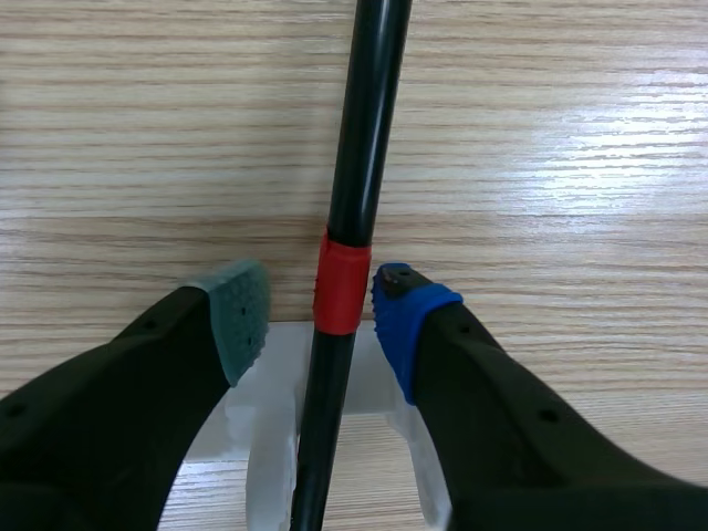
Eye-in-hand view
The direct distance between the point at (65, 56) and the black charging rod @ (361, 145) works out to 87 mm.
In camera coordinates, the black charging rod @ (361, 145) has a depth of 88 mm.
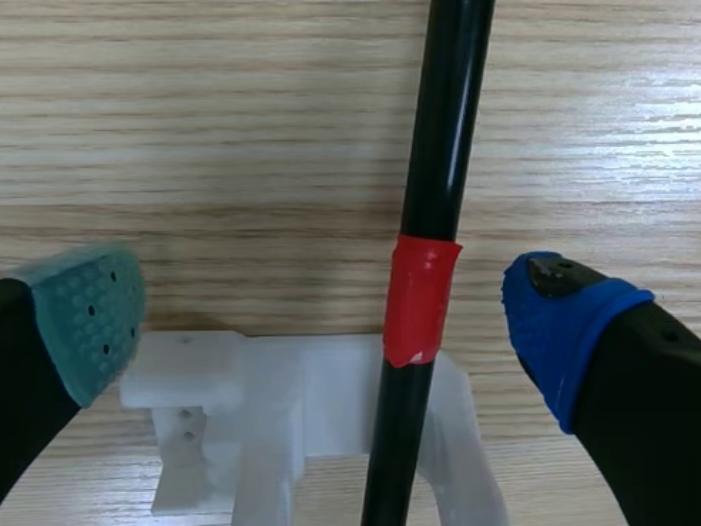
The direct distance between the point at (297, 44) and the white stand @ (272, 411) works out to 90 mm.
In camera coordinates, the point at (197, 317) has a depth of 158 mm.
